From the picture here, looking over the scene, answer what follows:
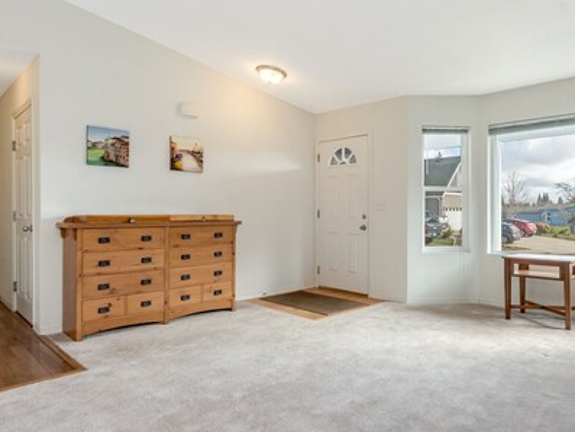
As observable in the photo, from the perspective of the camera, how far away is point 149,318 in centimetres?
431

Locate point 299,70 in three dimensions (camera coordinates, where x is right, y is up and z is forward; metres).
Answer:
(0.17, 1.65, 4.94)

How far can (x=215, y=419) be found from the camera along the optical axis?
7.66 feet

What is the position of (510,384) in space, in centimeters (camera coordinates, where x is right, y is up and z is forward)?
(143, -108, 251)

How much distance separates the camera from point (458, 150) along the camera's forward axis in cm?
502

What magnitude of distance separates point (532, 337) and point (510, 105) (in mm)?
2640

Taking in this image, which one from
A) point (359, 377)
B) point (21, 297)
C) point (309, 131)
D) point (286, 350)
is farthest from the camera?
point (309, 131)

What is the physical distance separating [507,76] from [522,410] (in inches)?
135

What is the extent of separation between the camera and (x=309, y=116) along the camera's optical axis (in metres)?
6.24

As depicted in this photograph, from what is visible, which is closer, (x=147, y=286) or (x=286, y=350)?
(x=286, y=350)

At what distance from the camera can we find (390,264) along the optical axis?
17.2 feet

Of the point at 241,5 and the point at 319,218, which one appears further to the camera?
the point at 319,218

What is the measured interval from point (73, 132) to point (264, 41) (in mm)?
1994

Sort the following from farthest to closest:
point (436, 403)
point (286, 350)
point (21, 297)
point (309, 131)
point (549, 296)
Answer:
point (309, 131) → point (21, 297) → point (549, 296) → point (286, 350) → point (436, 403)

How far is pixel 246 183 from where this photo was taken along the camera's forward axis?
18.3ft

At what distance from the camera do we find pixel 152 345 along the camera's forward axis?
3714mm

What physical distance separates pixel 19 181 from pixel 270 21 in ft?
10.2

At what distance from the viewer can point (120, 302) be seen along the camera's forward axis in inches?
164

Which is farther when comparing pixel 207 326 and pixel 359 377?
pixel 207 326

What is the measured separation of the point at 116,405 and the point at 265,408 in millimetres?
855

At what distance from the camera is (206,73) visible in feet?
17.2

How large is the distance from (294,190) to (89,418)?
13.2 feet

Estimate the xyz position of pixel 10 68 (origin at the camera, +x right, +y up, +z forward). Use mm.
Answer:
(-2655, 1440, 4767)
